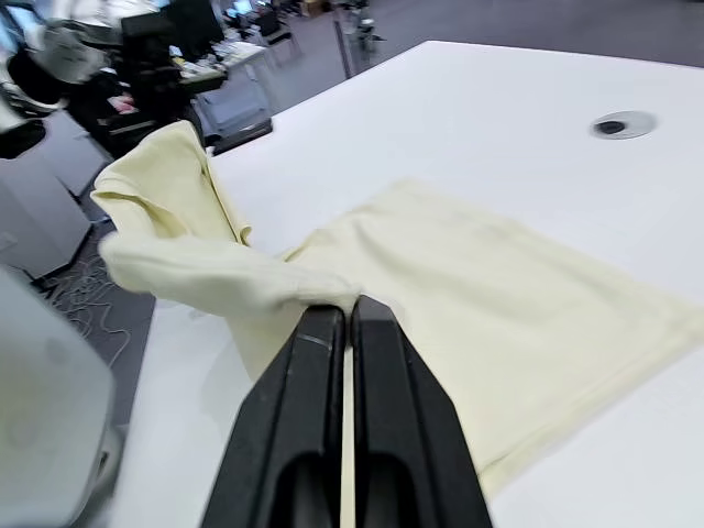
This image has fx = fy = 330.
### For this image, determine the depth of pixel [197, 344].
33.5 centimeters.

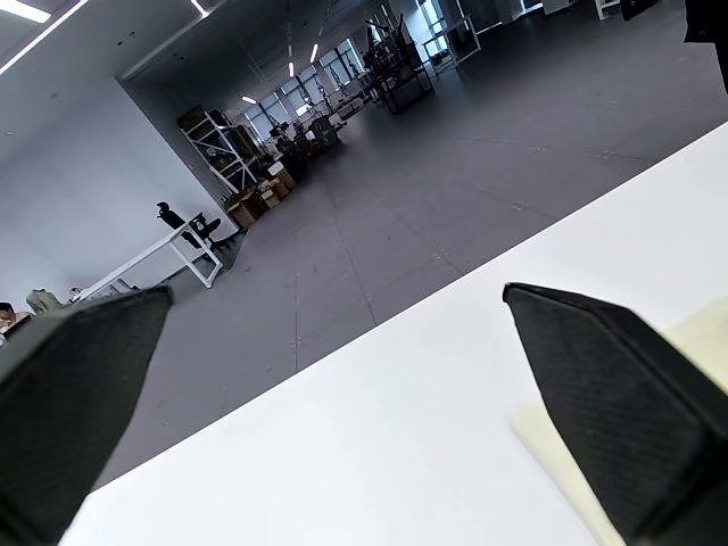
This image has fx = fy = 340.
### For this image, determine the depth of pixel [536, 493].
25.4 centimeters.

